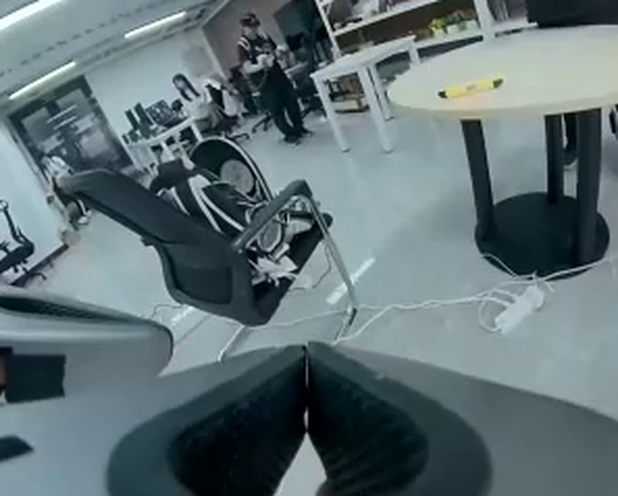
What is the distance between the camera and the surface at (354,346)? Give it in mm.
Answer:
Approximately 1177 mm.
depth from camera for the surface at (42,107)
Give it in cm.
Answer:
Approximately 409 cm.
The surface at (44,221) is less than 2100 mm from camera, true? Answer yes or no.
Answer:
No.
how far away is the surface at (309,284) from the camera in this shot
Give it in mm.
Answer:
Approximately 1546 mm.
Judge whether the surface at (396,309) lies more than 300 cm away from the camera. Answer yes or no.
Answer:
No.
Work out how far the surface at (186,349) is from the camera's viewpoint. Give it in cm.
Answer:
Approximately 152 cm.
